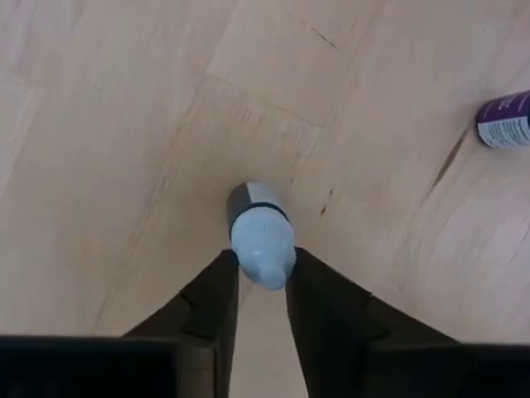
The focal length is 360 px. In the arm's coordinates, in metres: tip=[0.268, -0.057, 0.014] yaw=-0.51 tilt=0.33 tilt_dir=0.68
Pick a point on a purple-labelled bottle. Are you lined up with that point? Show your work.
Purple-labelled bottle: at (519, 117)
Where the gripper would land: (250, 264)
Offset right in the picture ≈ 0.091 m
Offset up in the picture ≈ 0.046 m
Picture right, in the arm's axes = (cos(yaw), sin(yaw)) = (cos(-0.51), sin(-0.51)) = (0.873, -0.488)
Picture up, in the arm's axes = (-sin(yaw), cos(yaw)) = (0.488, 0.873)
Move = offset right × picture right + offset up × picture up = 0.091 × (0.873, -0.488) + 0.046 × (0.488, 0.873) = (0.102, -0.004) m
Target = tip + move = (0.268, -0.057) + (0.102, -0.004) = (0.370, -0.061) m
Distance to move = √(0.102² + (-0.004)²) = 0.102 m
Lined up (within 0.02 m)? 0.102 ≥ 0.02, so no
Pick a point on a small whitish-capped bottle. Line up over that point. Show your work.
Small whitish-capped bottle: at (258, 234)
Where the gripper would land: (250, 264)
Offset right in the picture ≈ -0.002 m
Offset up in the picture ≈ 0.012 m
Picture right, in the arm's axes = (cos(yaw), sin(yaw)) = (cos(-0.51), sin(-0.51)) = (0.873, -0.488)
Picture up, in the arm's axes = (-sin(yaw), cos(yaw)) = (0.488, 0.873)
Move = offset right × picture right + offset up × picture up = -0.002 × (0.873, -0.488) + 0.012 × (0.488, 0.873) = (0.004, 0.011) m
Target = tip + move = (0.268, -0.057) + (0.004, 0.011) = (0.272, -0.046) m
Distance to move = √(0.004² + 0.011²) = 0.012 m
Lined up before moving (within 0.02 m)? 0.012 < 0.02, so yes
